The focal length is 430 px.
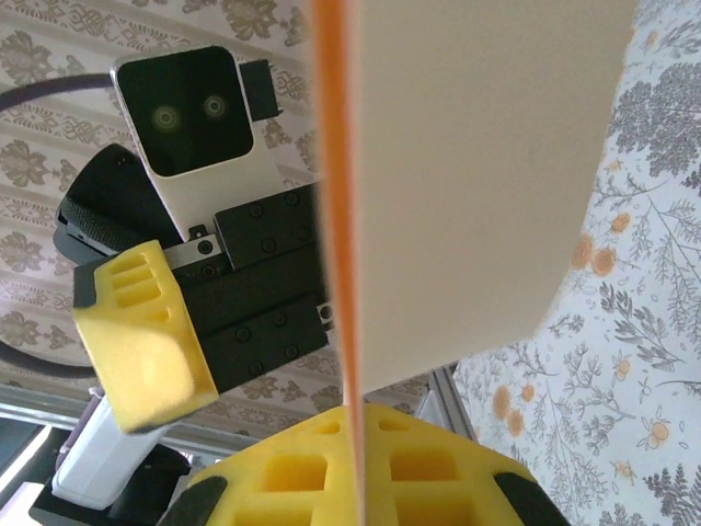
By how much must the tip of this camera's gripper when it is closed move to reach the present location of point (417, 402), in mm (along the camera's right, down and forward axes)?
(116, 221, 689)

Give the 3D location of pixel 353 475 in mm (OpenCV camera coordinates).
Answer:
(0, 31, 63)

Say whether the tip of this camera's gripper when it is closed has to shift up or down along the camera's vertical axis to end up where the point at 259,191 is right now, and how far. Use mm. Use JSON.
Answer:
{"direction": "up", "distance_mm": 65}

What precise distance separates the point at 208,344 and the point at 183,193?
59mm

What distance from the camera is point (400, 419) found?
3.23 inches

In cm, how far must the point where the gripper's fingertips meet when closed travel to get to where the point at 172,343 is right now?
4.7

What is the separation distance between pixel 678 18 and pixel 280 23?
0.438m

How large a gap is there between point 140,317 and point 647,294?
382 mm

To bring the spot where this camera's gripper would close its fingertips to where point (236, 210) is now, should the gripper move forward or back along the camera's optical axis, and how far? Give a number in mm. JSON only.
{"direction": "forward", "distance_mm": 72}

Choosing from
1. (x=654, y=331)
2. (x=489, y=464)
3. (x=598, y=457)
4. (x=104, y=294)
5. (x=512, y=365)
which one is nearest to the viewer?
(x=489, y=464)

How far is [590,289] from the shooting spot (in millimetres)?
415

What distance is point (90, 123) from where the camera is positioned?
591mm

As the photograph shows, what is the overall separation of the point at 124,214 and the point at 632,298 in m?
0.389

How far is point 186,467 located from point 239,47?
1.700 ft

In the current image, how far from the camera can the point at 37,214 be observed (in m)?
0.633

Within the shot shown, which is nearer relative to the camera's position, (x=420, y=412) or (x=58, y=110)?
(x=58, y=110)

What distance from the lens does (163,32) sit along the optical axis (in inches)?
21.86

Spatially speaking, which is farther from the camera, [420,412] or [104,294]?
[420,412]

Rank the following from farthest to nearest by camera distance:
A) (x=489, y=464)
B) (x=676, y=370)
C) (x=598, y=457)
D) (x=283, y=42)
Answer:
(x=283, y=42) > (x=598, y=457) > (x=676, y=370) > (x=489, y=464)

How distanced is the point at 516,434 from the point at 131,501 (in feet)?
1.315

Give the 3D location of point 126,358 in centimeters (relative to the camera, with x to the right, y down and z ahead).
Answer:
(-5.5, 2.3, 10.2)

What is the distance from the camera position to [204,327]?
166mm

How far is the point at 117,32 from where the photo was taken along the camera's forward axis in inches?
21.77

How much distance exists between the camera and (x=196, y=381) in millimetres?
101

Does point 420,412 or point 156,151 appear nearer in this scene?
point 156,151

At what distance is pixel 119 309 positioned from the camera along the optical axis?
10.7cm

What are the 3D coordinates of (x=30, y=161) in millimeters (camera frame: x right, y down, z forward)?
(-464, -145, 606)
